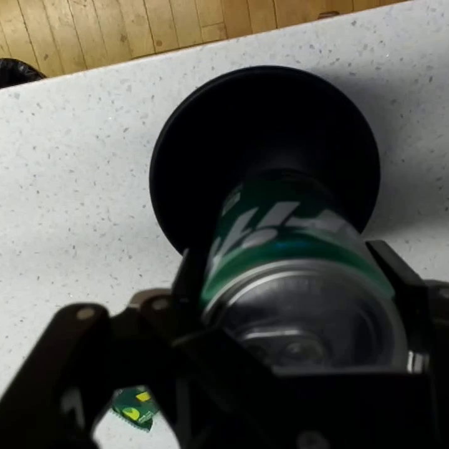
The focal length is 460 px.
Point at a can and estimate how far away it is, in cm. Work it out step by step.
Pixel: (297, 292)
Opposite edges: (206, 272), (378, 268)
Apparent span = sqrt((378 - 206)^2 + (272 - 268)^2) = 172 px
Physical span: about 5.1 cm
Depth = focal length * physical span / apparent span = 460 * 5.1 / 172 = 13.6 cm
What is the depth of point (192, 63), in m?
0.28
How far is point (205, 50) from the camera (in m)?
0.28
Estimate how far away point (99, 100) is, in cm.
29.1
